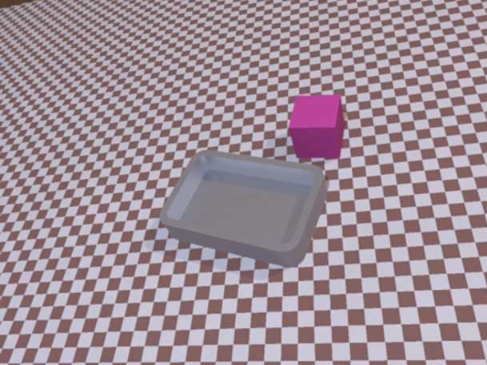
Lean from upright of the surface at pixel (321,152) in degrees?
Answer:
0 deg.
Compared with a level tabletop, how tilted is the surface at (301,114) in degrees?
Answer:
0 deg.
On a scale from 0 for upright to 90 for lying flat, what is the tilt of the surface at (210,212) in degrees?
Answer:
90 deg.
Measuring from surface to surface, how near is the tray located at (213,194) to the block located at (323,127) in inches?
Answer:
0.8 inches.
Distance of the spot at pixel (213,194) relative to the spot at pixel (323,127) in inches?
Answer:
3.8 inches.
